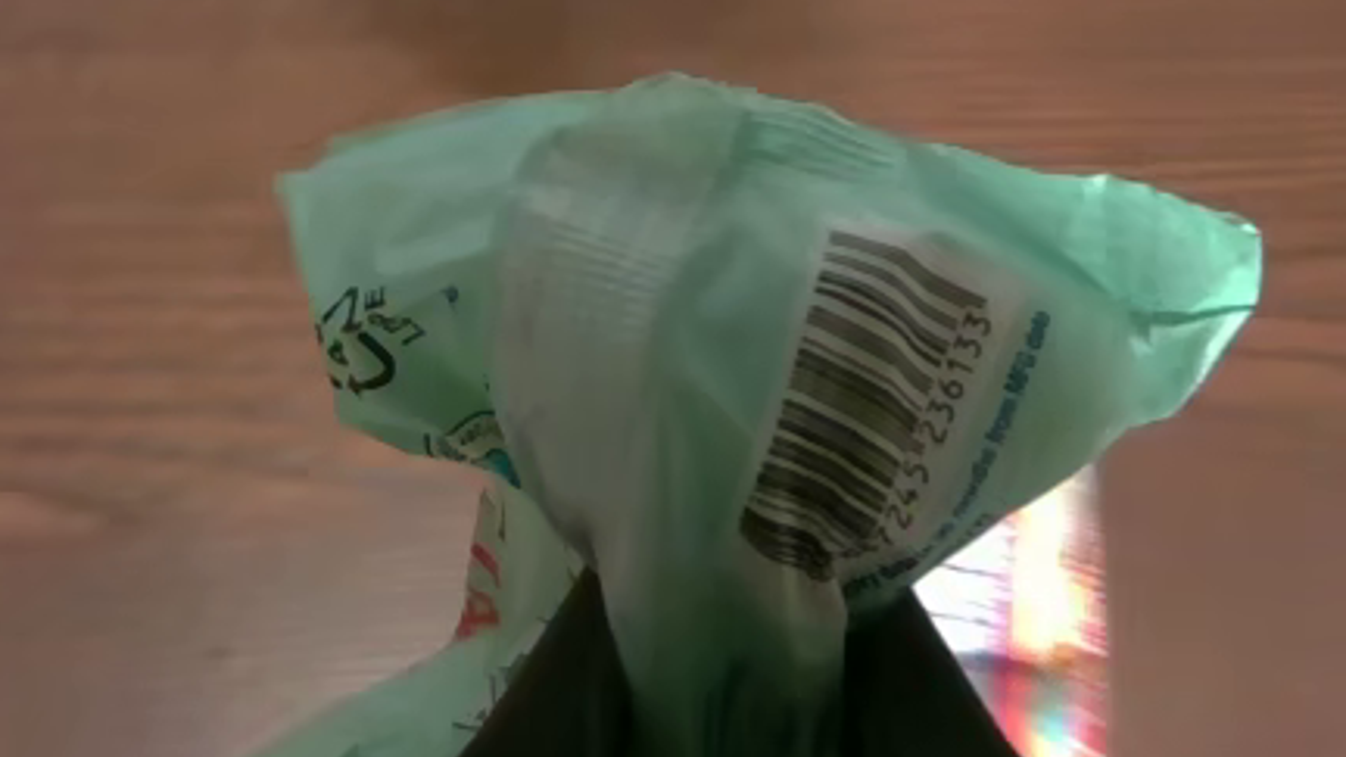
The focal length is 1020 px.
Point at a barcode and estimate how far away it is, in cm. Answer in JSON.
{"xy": [870, 400], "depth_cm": 7.7}
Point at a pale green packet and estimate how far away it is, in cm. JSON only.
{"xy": [780, 331], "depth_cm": 7.8}
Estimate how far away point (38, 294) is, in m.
0.293
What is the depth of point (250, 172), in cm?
30.7
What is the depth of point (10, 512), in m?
0.285
